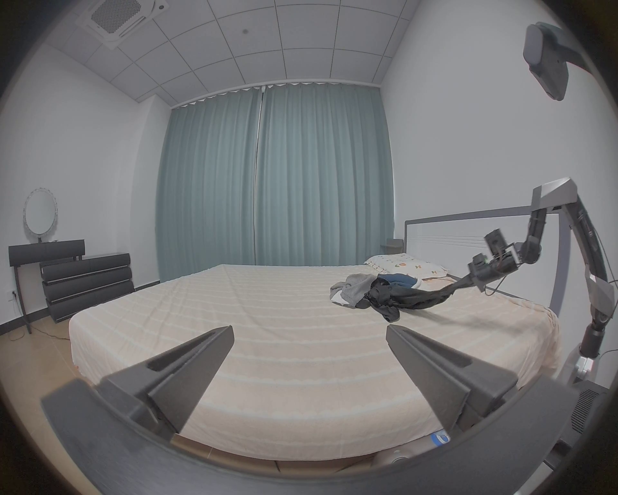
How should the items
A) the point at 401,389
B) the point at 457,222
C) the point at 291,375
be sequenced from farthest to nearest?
the point at 457,222 > the point at 291,375 > the point at 401,389

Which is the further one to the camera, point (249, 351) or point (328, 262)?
point (328, 262)

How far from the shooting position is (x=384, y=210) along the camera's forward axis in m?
1.919

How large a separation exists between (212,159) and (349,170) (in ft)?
5.806

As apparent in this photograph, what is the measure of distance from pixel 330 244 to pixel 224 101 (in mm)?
2563

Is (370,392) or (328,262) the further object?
(328,262)

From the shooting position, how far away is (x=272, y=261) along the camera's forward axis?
1.944 m

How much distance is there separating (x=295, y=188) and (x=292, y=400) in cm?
190.6

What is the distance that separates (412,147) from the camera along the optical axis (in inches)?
53.36

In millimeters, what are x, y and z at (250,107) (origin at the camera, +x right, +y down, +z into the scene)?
(-785, -1913, 1802)

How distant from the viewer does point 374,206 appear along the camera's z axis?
192.4 centimetres

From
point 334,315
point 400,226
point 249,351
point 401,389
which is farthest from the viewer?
point 400,226

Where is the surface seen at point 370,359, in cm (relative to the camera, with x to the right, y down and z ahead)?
(15.9, 28.5, 35.7)

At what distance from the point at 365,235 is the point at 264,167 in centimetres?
147.8

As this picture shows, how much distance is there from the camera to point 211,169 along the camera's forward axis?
1873mm

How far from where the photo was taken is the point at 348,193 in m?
1.889

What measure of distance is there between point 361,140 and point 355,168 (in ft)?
1.323

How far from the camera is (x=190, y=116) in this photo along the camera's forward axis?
1.816 meters

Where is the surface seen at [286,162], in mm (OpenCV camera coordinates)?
(-251, -1008, 1861)

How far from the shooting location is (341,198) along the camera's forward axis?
1.894m

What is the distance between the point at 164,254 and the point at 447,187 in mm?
3333

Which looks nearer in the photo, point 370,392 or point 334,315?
point 370,392

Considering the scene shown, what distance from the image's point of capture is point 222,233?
6.327 feet
